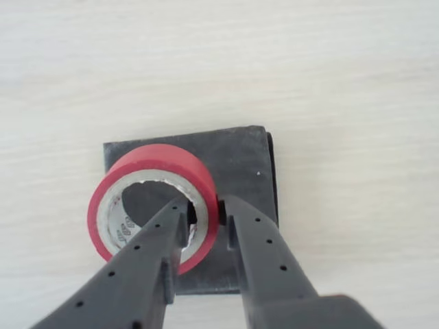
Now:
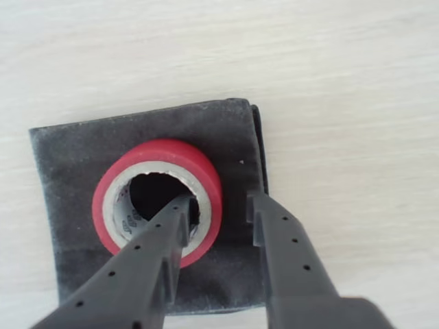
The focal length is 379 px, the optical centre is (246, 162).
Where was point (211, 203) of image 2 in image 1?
moved
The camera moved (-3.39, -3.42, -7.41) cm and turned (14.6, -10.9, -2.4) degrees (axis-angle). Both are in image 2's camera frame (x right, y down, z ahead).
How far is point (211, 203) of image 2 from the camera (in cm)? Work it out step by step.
Same point in image 1: it moved, so can't triangulate
Depth ≈ 13.9 cm
